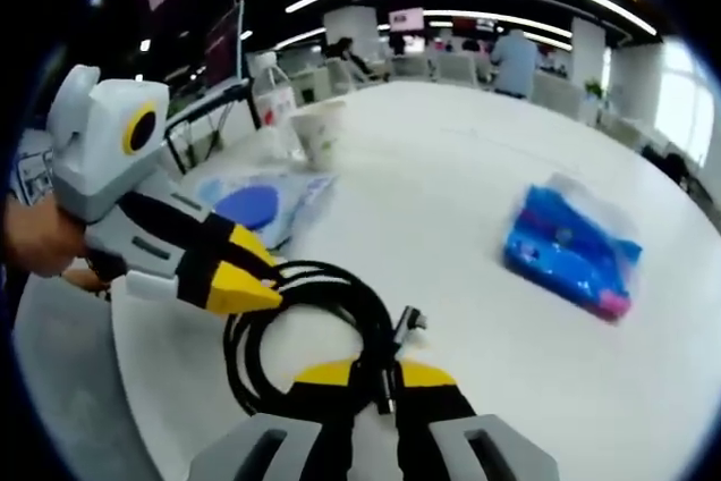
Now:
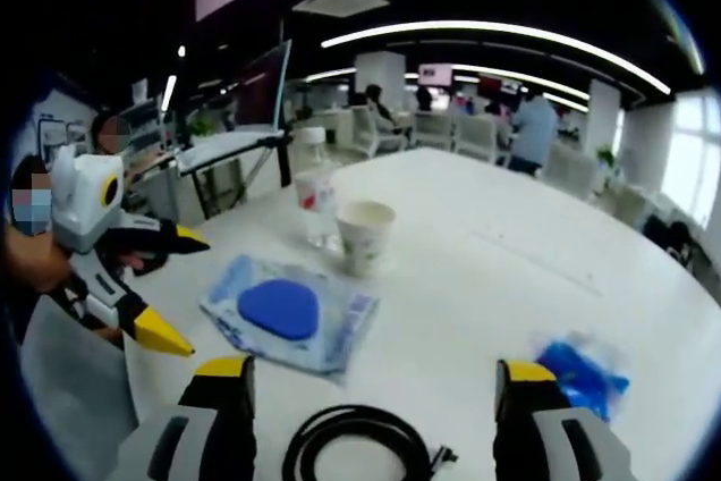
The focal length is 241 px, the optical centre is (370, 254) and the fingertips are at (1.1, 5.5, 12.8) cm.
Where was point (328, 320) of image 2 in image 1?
[285, 205]
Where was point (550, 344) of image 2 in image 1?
[529, 189]
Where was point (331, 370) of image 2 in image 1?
[282, 242]
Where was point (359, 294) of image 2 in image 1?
[317, 178]
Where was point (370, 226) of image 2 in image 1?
[320, 114]
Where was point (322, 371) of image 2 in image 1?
[275, 247]
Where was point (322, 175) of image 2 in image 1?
[278, 92]
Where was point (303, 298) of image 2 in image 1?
[264, 195]
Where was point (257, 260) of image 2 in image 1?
[227, 180]
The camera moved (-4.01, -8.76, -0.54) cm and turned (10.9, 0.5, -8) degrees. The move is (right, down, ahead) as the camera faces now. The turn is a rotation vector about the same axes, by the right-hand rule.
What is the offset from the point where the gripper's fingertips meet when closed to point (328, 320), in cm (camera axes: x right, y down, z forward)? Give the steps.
Same point in image 1: (285, 205)
Lens distortion: too large to triangulate
Depth by eye ≈ 24.8 cm
Right of the camera ≈ -4.6 cm
Down from the camera ≈ 7.1 cm
From the fingertips = (right, down, depth) − fingertips = (-4.6, 7.1, 24.8) − (1.1, 5.5, 12.8) = (-5.7, 1.6, 12.0) cm
Between the fingers? no
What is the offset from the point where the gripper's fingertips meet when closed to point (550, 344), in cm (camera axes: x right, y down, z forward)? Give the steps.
Same point in image 1: (529, 189)
Lens distortion: too large to triangulate
Depth by eye ≈ 16.7 cm
Right of the camera ≈ 16.8 cm
Down from the camera ≈ 8.4 cm
From the fingertips = (right, down, depth) − fingertips = (16.8, 8.4, 16.7) − (1.1, 5.5, 12.8) = (15.7, 2.9, 3.9) cm
Between the fingers? no
